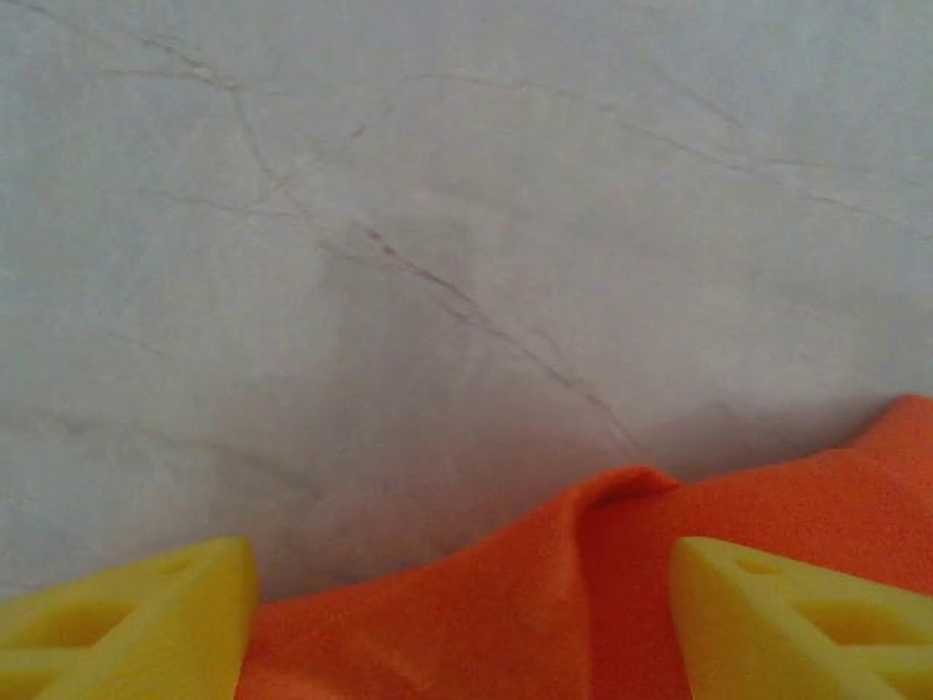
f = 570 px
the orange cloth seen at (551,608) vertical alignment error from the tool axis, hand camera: 0.003 m down.
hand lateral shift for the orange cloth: 0.014 m right.
